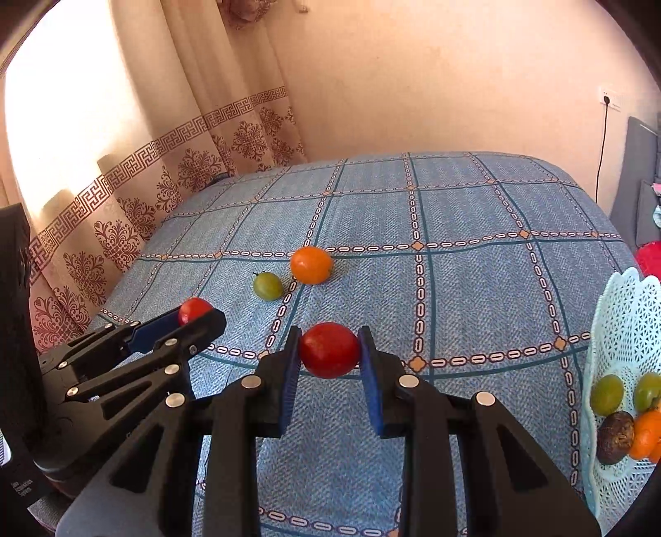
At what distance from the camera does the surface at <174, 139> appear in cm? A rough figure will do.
Maybe 51 centimeters.
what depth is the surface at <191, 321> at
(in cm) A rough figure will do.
It's 13 centimeters away.
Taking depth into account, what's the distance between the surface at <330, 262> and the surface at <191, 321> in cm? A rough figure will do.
Around 14 centimeters, point to point.
